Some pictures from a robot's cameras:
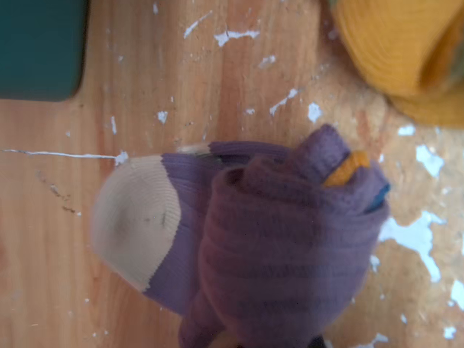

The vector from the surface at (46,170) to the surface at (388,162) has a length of 10in.
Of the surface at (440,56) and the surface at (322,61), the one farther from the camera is the surface at (322,61).
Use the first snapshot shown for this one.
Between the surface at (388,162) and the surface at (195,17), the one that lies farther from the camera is the surface at (195,17).
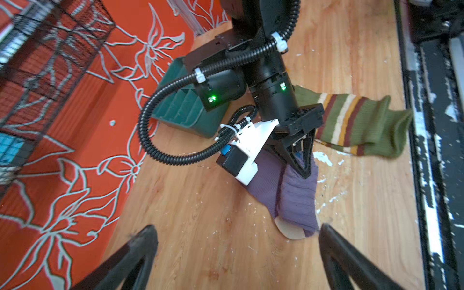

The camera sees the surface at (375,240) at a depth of 9in.
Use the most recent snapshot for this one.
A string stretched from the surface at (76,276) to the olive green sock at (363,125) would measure 33in.
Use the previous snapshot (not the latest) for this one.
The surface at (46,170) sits 9in from the camera.
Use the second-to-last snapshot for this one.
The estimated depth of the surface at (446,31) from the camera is 2in.
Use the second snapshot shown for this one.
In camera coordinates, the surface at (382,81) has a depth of 11in.
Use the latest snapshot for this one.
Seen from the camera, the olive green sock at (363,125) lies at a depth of 10in.
